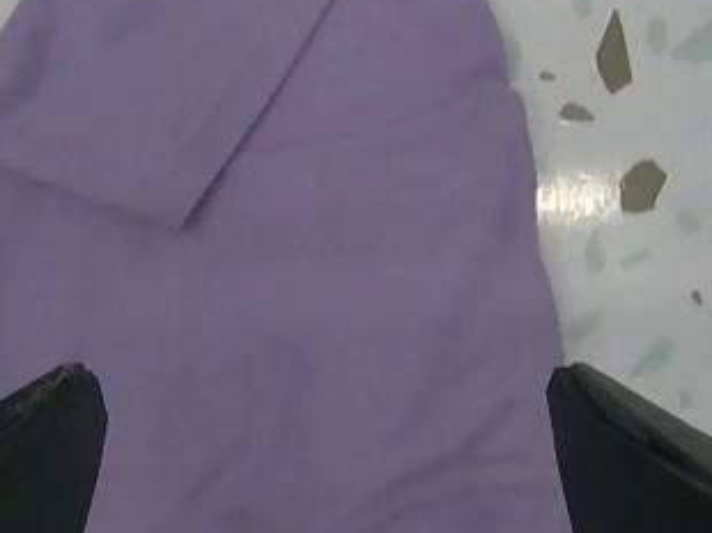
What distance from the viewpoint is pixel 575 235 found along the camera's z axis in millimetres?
306

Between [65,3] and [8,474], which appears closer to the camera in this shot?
[8,474]

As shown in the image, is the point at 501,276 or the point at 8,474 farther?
the point at 501,276

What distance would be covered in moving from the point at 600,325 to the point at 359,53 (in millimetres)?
122

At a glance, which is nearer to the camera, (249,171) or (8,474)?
(8,474)

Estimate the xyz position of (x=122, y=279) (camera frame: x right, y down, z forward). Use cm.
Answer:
(-7.8, 0.4, 29.9)

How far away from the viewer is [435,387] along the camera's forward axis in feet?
1.001

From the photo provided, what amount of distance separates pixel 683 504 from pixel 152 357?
23.0cm

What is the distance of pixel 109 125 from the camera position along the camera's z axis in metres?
0.296

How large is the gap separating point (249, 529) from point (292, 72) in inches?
6.06

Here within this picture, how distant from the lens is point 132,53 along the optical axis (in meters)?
0.296

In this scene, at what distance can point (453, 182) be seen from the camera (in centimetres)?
30.3

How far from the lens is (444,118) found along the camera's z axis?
0.993 feet

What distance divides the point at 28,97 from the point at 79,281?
6.3 centimetres

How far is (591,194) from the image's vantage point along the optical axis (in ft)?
1.004

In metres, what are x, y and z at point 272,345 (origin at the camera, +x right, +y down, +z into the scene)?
(-0.028, 0.027, 0.302)

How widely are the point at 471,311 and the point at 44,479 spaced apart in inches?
8.01

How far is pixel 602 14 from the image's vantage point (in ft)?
0.999

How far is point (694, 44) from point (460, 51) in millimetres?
79

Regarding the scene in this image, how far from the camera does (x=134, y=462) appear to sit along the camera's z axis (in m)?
0.301

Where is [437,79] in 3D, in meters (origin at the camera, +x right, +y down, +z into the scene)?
(0.027, -0.062, 0.302)
